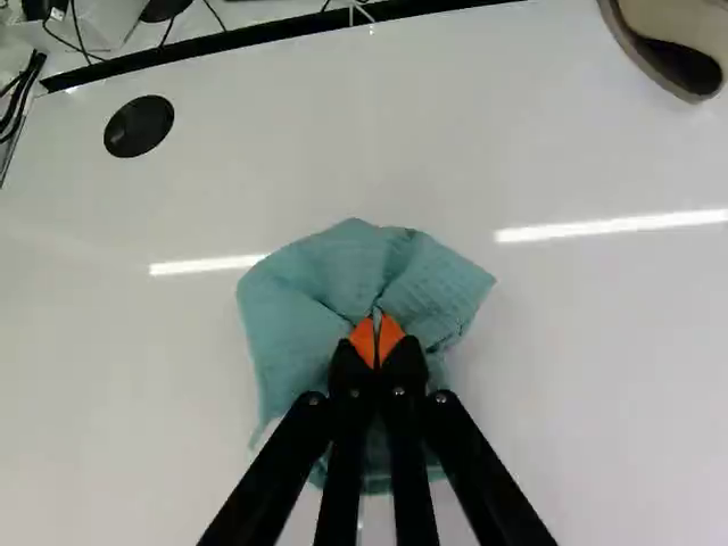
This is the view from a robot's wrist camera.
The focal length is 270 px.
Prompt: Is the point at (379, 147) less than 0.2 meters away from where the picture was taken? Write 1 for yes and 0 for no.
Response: 0

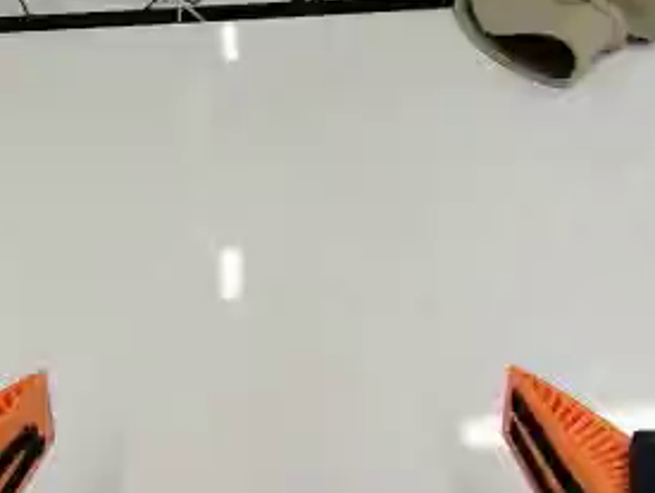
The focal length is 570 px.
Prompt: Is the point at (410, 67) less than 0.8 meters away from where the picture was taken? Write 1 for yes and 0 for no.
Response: 1

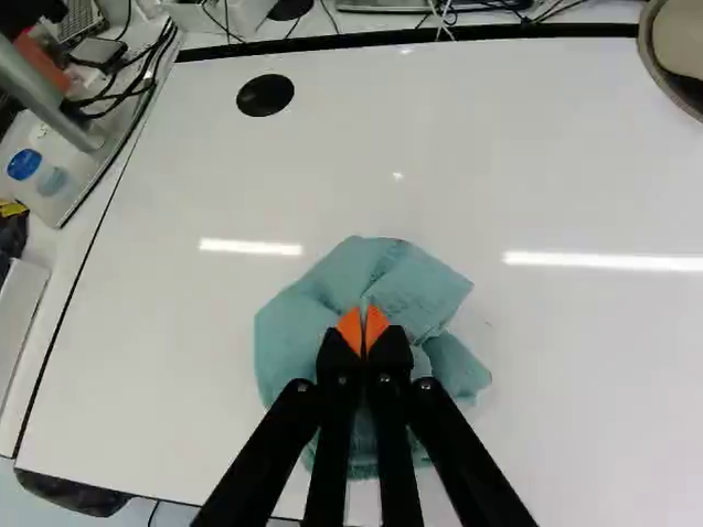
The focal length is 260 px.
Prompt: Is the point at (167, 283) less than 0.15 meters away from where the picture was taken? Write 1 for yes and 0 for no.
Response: 0

